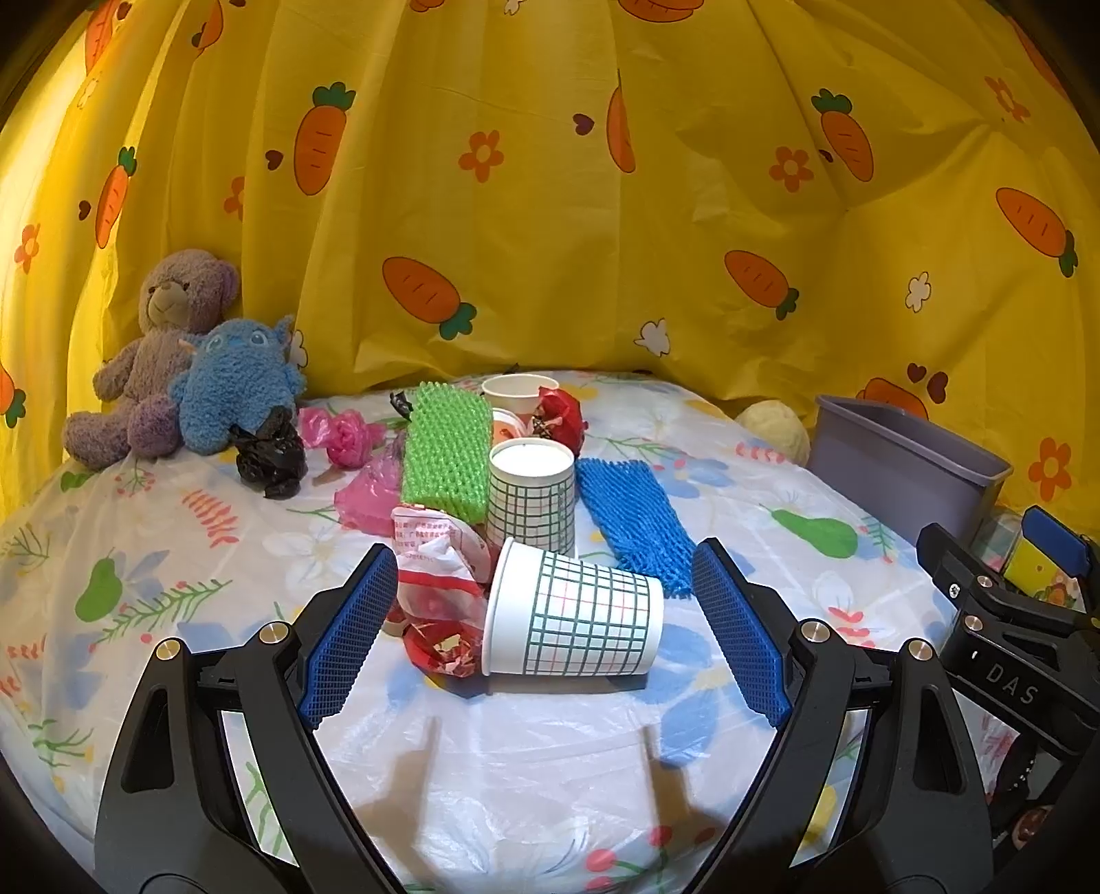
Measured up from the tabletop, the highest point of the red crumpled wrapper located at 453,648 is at 3.7 cm.
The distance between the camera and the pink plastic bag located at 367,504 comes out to 29.8 cm.
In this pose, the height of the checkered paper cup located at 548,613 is 6.2 cm.
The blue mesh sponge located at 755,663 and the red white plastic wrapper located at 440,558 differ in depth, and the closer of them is the blue mesh sponge.
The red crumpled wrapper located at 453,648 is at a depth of 17.1 cm.
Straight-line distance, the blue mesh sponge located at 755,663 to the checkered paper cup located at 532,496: 17.5 cm.
